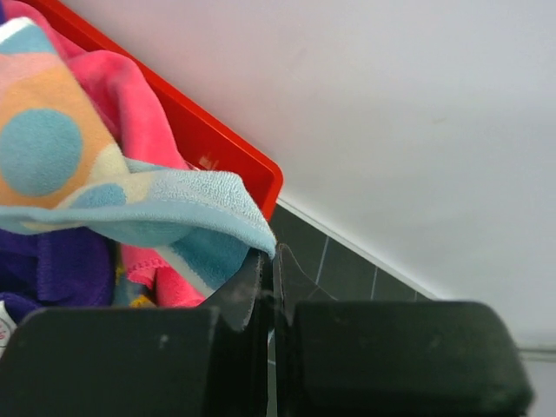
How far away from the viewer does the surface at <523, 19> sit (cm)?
22.3 centimeters.
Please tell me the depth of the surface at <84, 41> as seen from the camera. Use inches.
12.1 inches.
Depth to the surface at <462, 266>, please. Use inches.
20.3 inches.
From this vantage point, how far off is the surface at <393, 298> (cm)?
55.5 centimeters.
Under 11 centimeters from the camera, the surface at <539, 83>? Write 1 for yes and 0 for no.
0
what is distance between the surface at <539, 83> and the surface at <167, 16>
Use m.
0.302 meters.
